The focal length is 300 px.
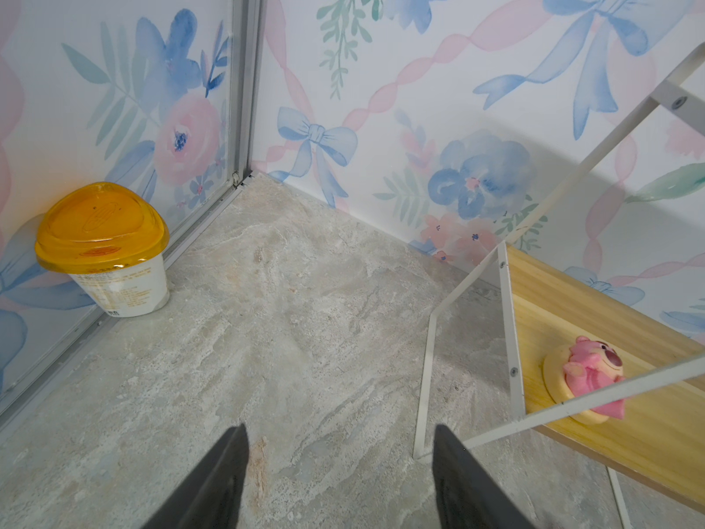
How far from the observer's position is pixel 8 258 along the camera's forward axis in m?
0.23

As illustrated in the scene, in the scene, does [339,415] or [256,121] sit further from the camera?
[256,121]

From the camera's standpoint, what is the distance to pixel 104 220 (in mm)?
254

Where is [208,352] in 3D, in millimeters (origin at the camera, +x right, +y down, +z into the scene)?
(-162, 93, 322)

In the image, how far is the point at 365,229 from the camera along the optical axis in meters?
0.54

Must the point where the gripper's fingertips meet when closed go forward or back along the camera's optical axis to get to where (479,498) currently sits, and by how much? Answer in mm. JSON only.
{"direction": "back", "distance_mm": 29}

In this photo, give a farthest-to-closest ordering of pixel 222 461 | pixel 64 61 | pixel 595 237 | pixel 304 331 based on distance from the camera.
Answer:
pixel 595 237 → pixel 304 331 → pixel 64 61 → pixel 222 461

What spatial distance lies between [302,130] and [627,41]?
424 millimetres

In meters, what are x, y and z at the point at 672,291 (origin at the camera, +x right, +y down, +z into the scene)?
(0.545, 0.044, 0.531)

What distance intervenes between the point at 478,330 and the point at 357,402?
0.24 metres

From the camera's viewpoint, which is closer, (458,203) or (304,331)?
(304,331)

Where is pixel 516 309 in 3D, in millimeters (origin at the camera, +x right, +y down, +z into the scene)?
(156, 41, 290)

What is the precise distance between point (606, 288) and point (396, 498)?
519 mm

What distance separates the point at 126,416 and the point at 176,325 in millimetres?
94

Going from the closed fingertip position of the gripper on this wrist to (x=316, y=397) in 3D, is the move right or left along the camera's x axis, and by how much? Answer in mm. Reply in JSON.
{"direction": "left", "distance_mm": 38}

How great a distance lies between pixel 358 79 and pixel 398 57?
61mm

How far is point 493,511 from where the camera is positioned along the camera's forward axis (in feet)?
0.20

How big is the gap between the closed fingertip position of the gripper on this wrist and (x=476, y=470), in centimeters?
4.1

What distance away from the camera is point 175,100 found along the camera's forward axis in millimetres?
352

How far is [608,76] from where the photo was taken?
377 millimetres

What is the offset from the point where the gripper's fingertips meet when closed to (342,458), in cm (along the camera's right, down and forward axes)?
(-0.7, 13.9, 21.2)

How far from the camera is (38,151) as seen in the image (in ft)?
0.74

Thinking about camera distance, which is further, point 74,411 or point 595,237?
point 595,237

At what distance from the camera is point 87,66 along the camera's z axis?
23.7cm

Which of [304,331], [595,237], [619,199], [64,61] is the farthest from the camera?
[595,237]

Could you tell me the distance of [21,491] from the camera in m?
0.21

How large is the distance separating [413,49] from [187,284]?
1.343ft
